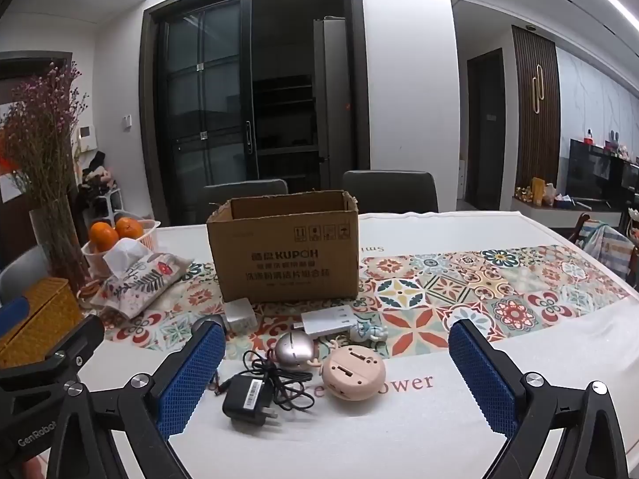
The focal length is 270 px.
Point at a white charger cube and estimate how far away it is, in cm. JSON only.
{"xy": [239, 313], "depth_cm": 38.2}
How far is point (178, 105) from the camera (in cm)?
148.3
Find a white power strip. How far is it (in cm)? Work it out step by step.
Position in the image: (327, 322)
Edge pixels: (303, 327), (356, 315)
Size in pixels = √((356 − 303)² + (327 − 315)²) = 54 px
Real size ≈ 7.8 cm
Distance from the camera = focal length × real size / size in pixels = 270 × 7.8 / 54 = 39.0 cm
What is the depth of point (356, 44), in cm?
127.8
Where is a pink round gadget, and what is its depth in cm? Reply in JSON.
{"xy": [354, 375], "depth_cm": 26.2}
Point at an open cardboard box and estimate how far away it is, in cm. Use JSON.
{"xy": [283, 254], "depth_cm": 40.2}
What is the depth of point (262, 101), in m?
3.072
